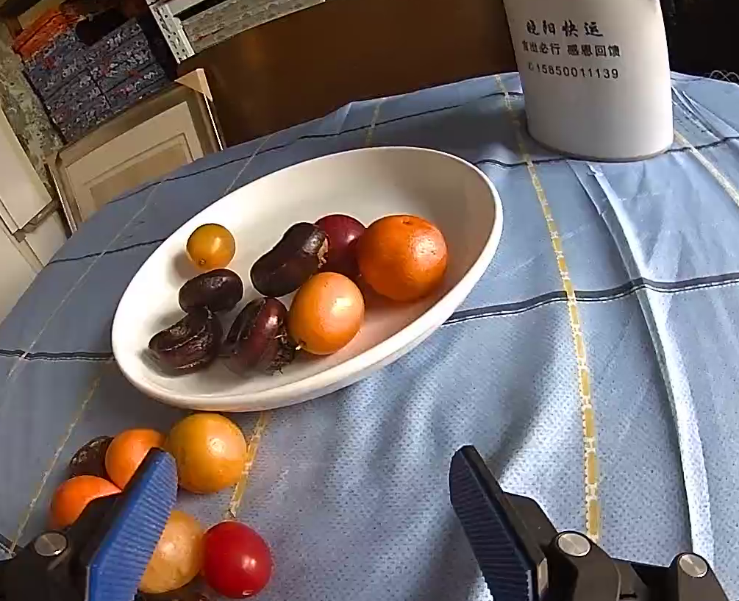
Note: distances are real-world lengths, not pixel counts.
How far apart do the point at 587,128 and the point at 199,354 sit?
0.324 metres

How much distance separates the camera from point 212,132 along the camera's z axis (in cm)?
110.4

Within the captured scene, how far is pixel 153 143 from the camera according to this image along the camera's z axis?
113.2cm

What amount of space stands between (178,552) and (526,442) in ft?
0.476

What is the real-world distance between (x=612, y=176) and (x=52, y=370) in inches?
19.05

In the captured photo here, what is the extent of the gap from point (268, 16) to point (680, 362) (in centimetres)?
121.2

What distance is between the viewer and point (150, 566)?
0.452 ft

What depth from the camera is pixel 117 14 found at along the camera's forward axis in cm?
111.6

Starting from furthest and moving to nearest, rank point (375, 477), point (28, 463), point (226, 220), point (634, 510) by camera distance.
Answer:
1. point (226, 220)
2. point (28, 463)
3. point (375, 477)
4. point (634, 510)

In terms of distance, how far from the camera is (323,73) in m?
1.048

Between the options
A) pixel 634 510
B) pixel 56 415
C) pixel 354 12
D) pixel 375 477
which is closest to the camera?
pixel 634 510

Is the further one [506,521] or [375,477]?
[375,477]

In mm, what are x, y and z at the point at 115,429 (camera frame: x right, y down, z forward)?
(-159, 80, 243)

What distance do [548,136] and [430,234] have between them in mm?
204

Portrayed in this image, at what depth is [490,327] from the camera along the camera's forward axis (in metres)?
0.224

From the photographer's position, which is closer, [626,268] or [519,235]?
[626,268]

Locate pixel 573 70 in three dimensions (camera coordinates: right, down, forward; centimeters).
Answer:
(15.7, -17.4, 28.6)

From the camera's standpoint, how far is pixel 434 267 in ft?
0.732

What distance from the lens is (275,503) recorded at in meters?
0.179

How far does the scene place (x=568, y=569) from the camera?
67mm

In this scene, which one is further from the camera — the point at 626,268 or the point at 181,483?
the point at 626,268

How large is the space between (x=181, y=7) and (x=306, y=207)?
3.398ft

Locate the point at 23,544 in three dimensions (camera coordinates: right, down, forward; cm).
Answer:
(-20.8, 14.7, 18.5)
